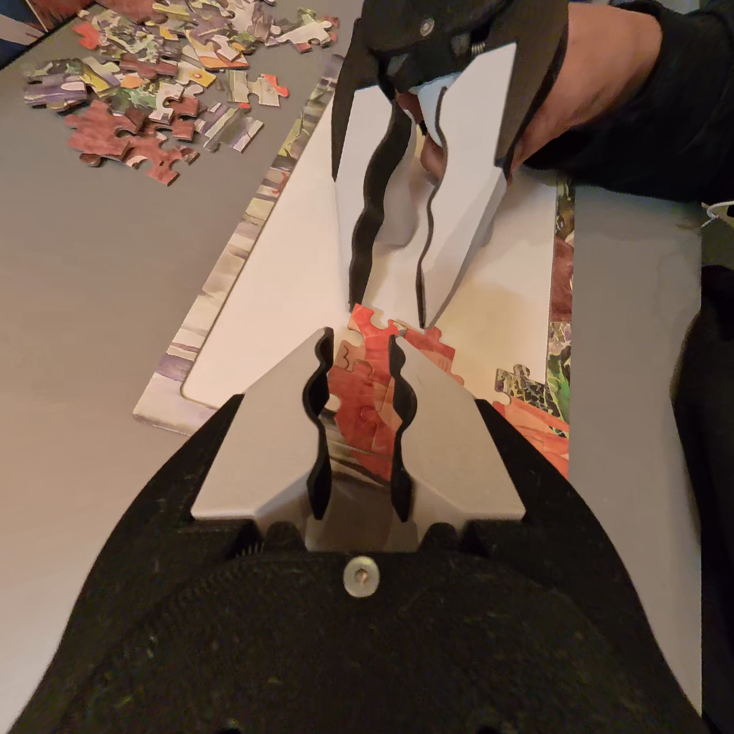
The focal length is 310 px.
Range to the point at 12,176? I'd say 160 millimeters.
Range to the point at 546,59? I'd say 102 millimeters.
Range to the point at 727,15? I'd say 180 millimeters.
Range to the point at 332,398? I'd say 156 millimeters.
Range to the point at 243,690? I'd say 39 millimeters.
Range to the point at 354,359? I'd say 165 millimeters.
